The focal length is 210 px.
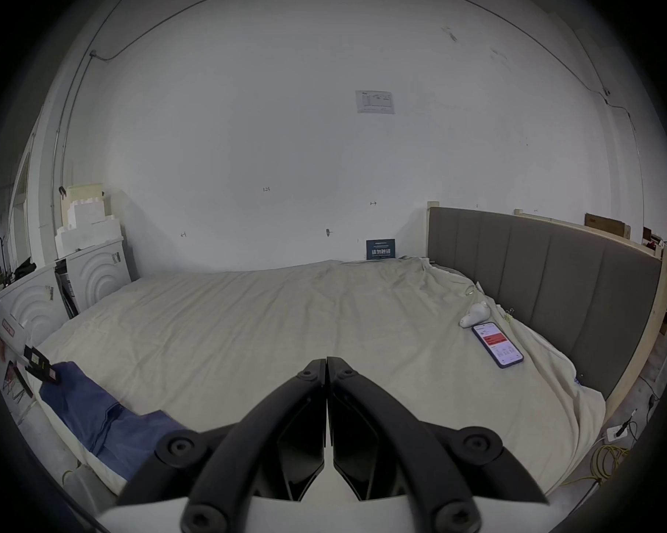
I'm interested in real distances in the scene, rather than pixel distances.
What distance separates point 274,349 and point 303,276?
530 millimetres

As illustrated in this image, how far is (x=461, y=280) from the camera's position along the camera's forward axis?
2.288 ft

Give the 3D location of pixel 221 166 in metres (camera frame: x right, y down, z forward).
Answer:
(-0.672, -0.610, 1.057)

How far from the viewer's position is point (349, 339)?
1.664 feet

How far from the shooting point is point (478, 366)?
0.350m

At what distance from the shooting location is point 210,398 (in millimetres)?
320

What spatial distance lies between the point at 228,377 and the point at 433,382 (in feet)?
1.414

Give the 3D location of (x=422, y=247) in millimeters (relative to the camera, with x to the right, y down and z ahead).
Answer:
(553, -118, 1226)

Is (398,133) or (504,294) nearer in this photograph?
(504,294)

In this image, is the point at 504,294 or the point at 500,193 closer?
the point at 504,294

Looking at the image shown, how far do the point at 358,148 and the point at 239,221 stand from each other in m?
0.814

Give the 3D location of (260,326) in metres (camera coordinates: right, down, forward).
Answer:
(-0.214, 0.177, 0.574)

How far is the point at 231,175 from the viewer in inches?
42.43

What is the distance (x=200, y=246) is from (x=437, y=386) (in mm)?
1424

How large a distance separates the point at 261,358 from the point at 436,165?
131.9 cm

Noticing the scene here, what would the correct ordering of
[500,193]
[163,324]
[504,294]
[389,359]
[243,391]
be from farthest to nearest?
[500,193] > [163,324] > [504,294] > [389,359] > [243,391]

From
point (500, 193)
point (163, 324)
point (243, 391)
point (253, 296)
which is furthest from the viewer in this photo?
point (500, 193)

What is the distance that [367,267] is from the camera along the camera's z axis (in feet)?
3.458

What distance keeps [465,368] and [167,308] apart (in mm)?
1028

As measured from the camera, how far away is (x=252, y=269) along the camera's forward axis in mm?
1242

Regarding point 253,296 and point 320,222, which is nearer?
point 253,296

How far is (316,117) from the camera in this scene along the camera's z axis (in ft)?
3.269

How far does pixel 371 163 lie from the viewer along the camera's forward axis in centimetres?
108.3
